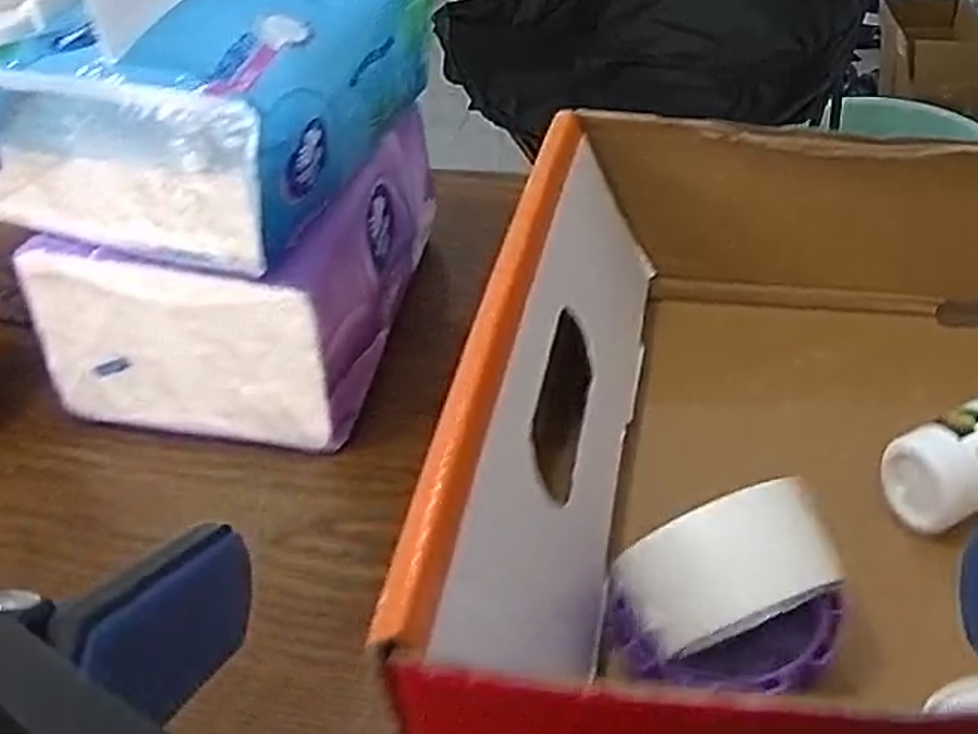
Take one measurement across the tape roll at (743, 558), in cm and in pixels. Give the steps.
Real size ≈ 4.6 cm
Edge pixels: (629, 612), (821, 523)
Size in the image = √((821 − 629)² + (612 − 523)²) = 212 px
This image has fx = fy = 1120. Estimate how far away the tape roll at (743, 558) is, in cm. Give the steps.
Distance from the camera = focal length × real size ÷ size in the image = 1120 × 4.6 ÷ 212 = 24.3 cm
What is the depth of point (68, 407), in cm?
33.5
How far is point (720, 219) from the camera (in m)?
0.38
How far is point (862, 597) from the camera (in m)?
0.28
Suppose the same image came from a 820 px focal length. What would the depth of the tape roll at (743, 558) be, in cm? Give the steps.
Distance from the camera = focal length × real size ÷ size in the image = 820 × 4.6 ÷ 212 = 17.8 cm
